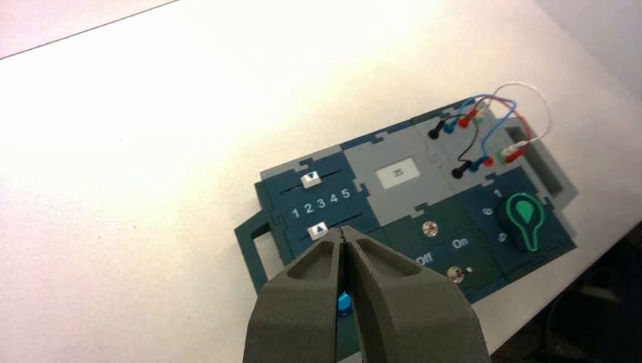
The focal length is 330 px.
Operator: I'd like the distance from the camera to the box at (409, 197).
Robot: Approx. 376 millimeters.
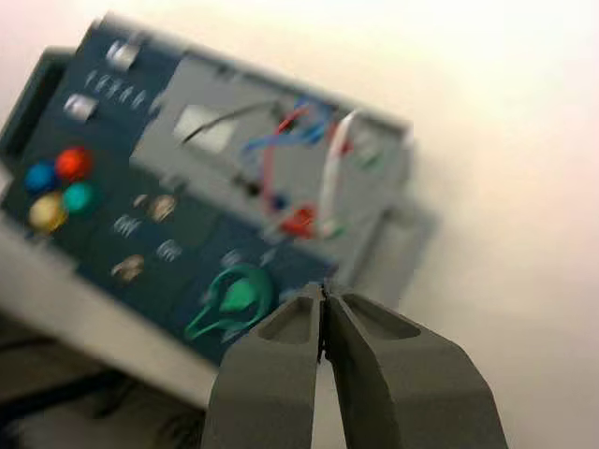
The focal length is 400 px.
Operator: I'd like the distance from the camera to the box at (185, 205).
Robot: Approx. 325 millimeters.
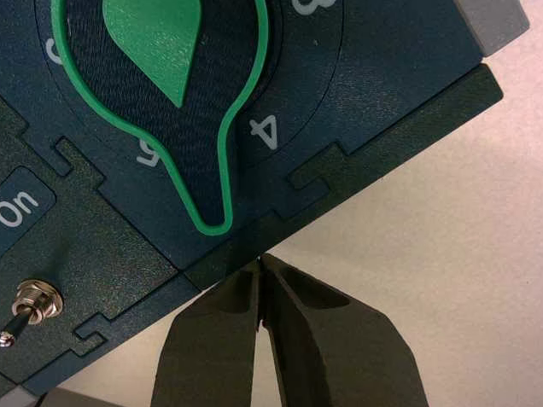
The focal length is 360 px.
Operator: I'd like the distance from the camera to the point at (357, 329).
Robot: Approx. 80 millimeters.
